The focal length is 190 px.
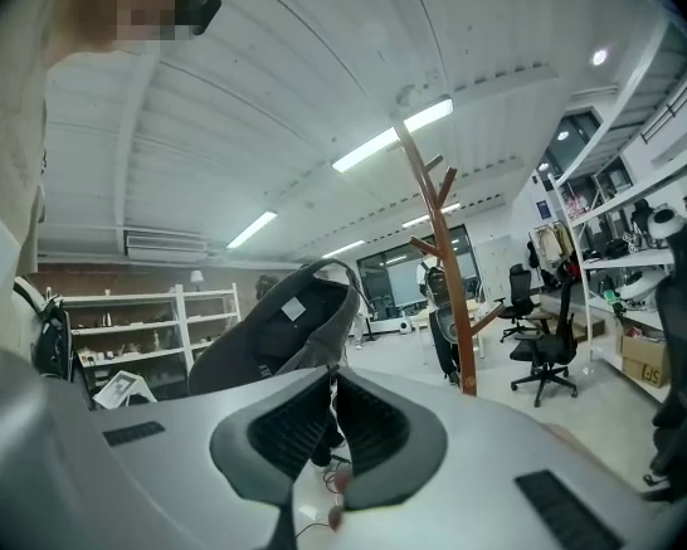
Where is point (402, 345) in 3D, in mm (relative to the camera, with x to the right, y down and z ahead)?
(1345, 1607, 4121)

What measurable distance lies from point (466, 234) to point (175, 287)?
663.2 centimetres

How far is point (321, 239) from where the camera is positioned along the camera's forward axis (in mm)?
4646

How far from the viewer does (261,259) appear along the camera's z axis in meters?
4.390

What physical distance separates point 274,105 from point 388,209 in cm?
292.8

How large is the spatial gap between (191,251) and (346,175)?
2.819m

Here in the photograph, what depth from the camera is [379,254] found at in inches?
218.45

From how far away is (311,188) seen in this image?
2.280 meters

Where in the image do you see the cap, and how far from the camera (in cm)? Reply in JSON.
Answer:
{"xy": [273, 331], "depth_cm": 28.1}

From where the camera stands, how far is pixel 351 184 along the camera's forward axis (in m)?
2.664

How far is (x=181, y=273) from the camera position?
2980mm

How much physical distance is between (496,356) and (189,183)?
4.559 metres

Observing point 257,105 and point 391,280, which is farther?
point 391,280

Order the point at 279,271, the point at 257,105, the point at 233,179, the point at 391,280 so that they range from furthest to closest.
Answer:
1. the point at 391,280
2. the point at 279,271
3. the point at 233,179
4. the point at 257,105

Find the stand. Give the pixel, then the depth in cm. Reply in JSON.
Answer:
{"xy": [451, 273], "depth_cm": 37.2}

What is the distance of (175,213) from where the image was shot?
2060 millimetres

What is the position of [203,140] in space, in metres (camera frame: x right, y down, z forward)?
(-1.270, -1.244, 1.270)

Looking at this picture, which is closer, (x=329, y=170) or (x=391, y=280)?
(x=329, y=170)

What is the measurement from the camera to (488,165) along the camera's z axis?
102.51 inches
